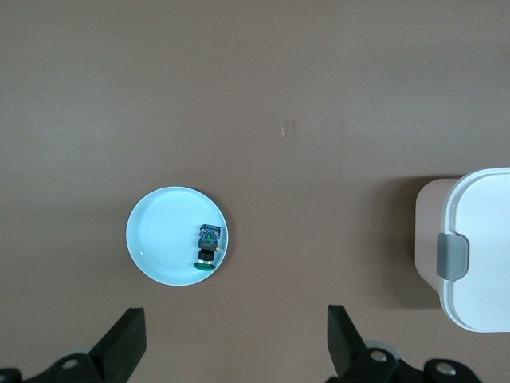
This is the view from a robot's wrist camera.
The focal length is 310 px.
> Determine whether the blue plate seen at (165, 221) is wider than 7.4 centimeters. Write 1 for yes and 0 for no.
1
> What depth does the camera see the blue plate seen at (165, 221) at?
56.9 centimeters
